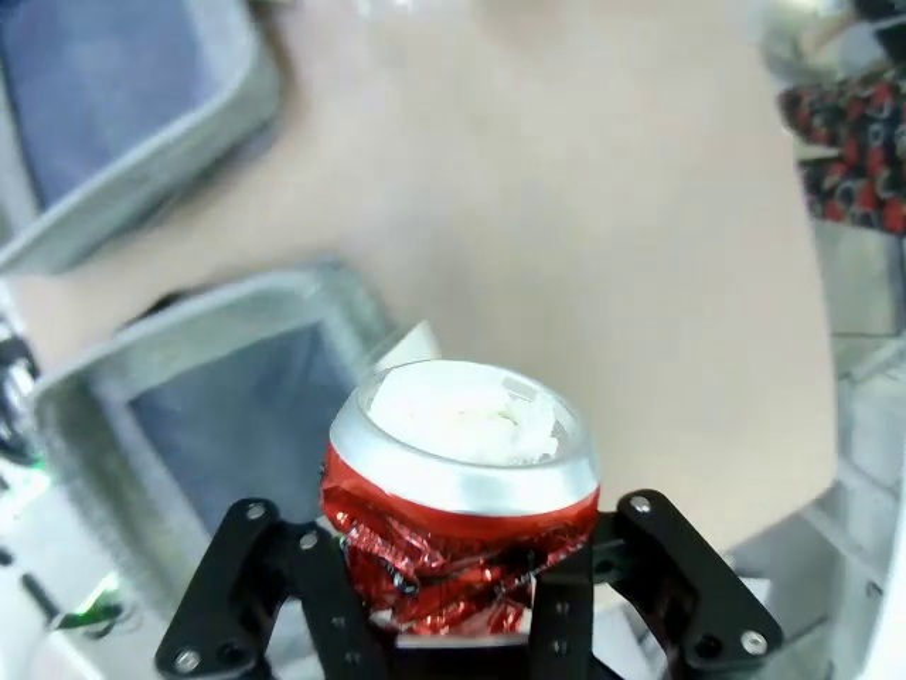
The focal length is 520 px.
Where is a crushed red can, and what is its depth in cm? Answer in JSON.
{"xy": [450, 531], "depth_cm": 9.2}
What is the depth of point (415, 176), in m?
0.30
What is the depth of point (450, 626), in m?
0.09
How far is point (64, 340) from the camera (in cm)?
30.8
